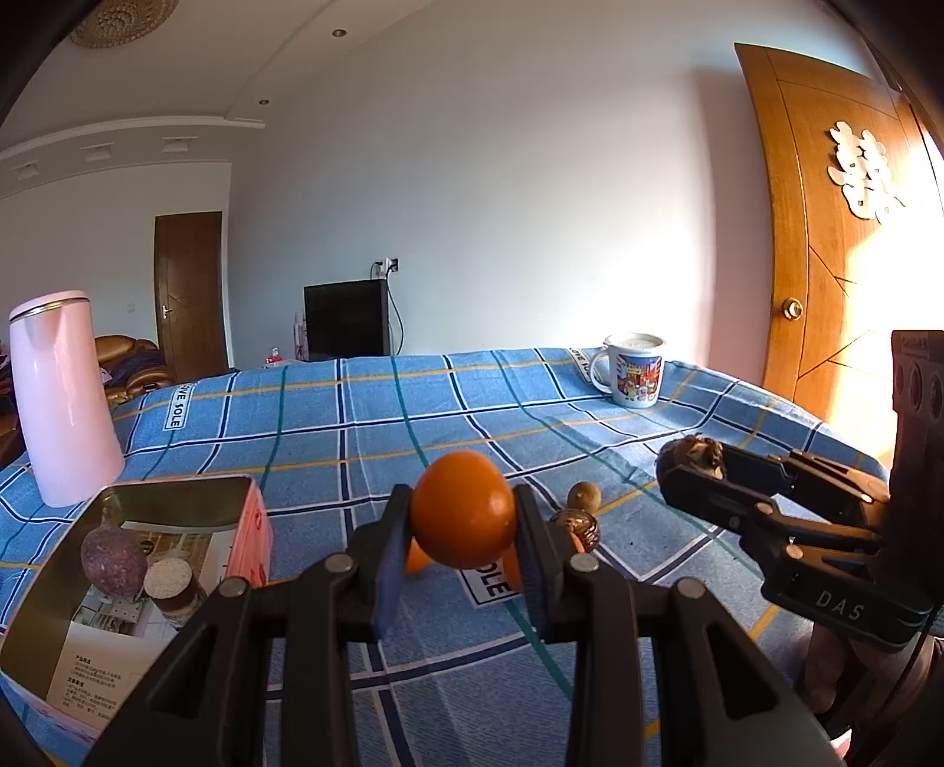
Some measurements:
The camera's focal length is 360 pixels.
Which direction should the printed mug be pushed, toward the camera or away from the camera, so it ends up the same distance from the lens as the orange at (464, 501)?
toward the camera
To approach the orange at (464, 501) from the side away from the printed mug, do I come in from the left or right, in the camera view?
left
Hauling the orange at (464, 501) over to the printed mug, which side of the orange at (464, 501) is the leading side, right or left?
right
